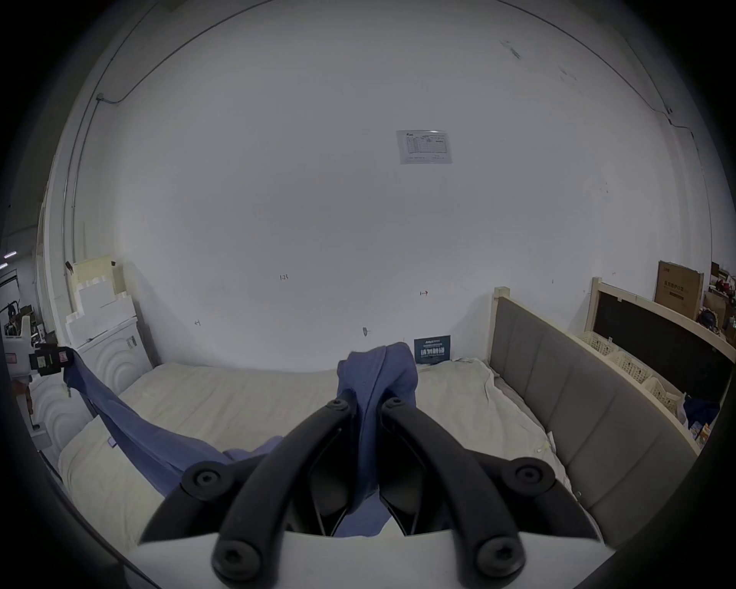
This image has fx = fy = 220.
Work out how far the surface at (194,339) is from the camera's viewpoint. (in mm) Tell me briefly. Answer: The surface at (194,339) lies at roughly 1050 mm from the camera.
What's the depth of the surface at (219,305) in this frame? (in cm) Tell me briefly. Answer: In this image, the depth of the surface at (219,305) is roughly 98.5 cm.
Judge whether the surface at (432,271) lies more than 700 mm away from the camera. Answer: Yes.
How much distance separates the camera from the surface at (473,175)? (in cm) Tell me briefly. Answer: From the lens, the surface at (473,175) is about 79.6 cm away.
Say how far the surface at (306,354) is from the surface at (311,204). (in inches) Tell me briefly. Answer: The straight-line distance between the surface at (306,354) and the surface at (311,204) is 27.8 in.
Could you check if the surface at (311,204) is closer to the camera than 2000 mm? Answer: Yes.
